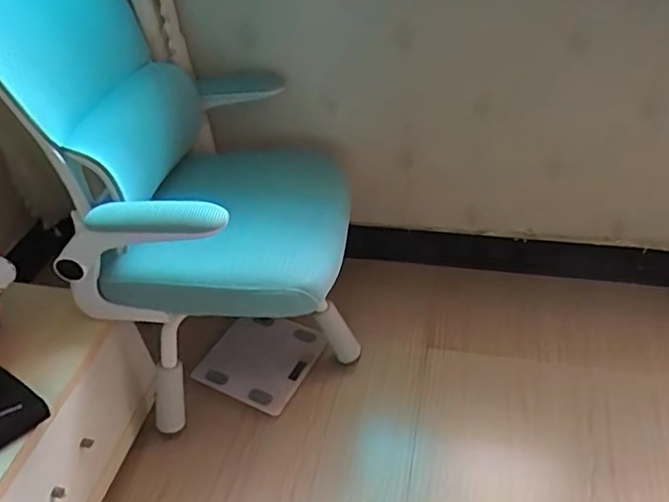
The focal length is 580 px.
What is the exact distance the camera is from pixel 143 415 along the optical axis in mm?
1346

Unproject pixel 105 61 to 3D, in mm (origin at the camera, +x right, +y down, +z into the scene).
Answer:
(-537, -445, 1357)

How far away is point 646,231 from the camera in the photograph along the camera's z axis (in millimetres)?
1598

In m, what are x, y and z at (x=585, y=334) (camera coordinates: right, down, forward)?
(0.656, 0.219, 1.512)

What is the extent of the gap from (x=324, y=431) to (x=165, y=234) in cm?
62.2

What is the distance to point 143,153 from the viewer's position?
1.427m

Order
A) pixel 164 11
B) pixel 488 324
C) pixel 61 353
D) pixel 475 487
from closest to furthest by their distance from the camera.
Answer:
pixel 61 353 → pixel 475 487 → pixel 164 11 → pixel 488 324

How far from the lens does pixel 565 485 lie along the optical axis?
1.221 m

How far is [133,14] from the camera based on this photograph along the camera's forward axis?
1.336 meters

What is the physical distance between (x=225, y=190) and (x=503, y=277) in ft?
2.792

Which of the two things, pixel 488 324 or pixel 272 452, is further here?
pixel 488 324

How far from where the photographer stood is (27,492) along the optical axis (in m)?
1.006

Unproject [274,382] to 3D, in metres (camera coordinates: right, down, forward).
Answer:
(-0.146, 0.318, 1.401)

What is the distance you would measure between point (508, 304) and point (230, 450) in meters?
0.822

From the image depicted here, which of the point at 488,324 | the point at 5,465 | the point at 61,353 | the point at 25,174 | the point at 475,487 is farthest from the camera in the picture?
the point at 25,174

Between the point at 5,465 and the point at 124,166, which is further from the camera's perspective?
the point at 124,166

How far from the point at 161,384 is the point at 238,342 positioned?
28.5 cm

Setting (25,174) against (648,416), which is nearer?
(648,416)

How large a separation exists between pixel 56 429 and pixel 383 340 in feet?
2.505

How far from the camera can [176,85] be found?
139.2cm

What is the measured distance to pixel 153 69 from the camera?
1.373 m

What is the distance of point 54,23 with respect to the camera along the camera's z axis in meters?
1.294

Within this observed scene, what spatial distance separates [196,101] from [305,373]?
72.3cm
